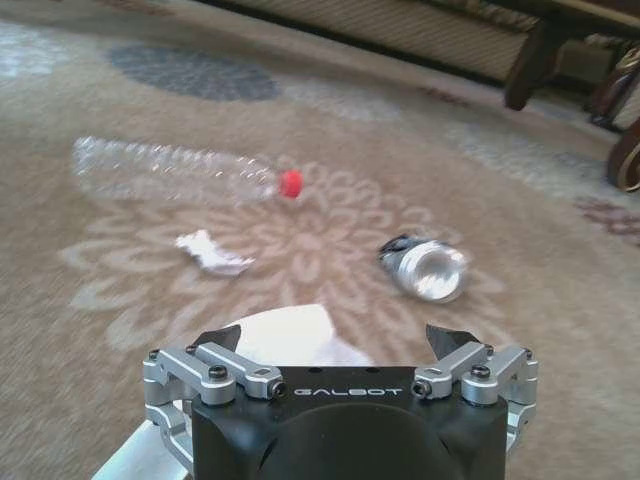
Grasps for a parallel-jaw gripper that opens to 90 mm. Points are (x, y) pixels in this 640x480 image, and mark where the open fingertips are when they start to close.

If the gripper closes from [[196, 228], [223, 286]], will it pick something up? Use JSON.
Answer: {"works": true}

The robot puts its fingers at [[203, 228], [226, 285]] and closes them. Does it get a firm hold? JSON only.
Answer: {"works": true}

